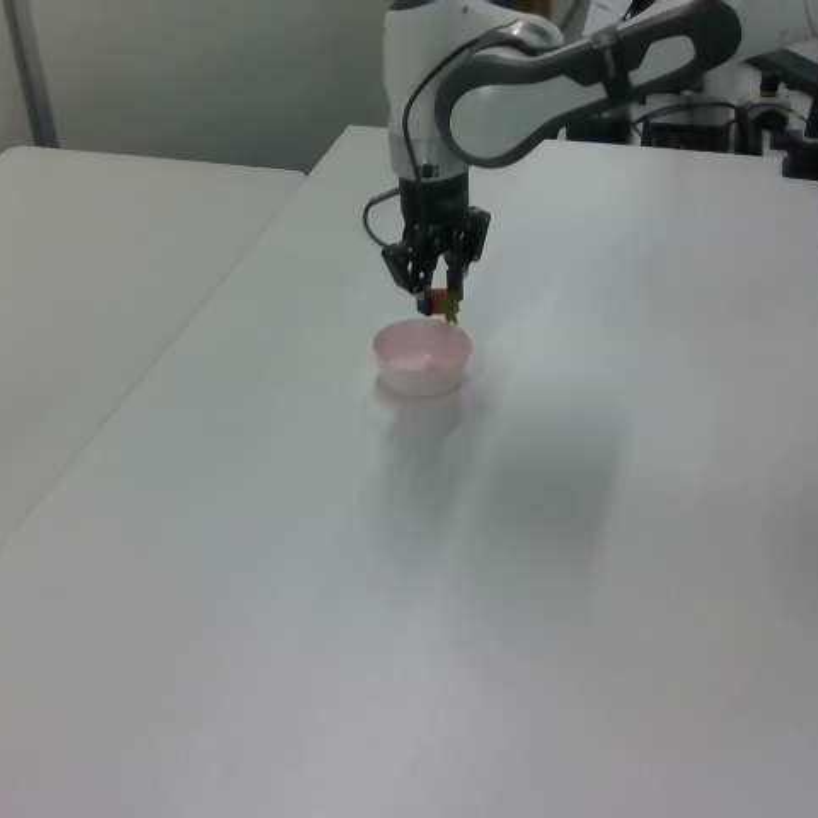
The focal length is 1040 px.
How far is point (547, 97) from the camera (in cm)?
89.3
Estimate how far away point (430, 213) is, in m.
1.100
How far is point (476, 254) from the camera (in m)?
1.189
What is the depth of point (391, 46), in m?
1.003
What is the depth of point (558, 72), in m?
0.881
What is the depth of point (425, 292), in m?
1.180
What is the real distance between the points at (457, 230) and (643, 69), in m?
0.314
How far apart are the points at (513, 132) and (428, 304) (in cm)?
30.2
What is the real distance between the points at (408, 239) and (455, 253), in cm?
6.8
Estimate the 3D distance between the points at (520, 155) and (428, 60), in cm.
13.8
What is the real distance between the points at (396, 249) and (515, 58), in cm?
26.9
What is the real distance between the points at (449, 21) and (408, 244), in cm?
24.4
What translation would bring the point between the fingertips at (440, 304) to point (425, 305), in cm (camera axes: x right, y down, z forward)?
-2.1, 0.4, -2.3
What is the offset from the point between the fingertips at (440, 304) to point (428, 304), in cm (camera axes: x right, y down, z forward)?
-1.8, 0.3, -2.7
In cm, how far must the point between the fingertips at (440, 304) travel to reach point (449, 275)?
3.5
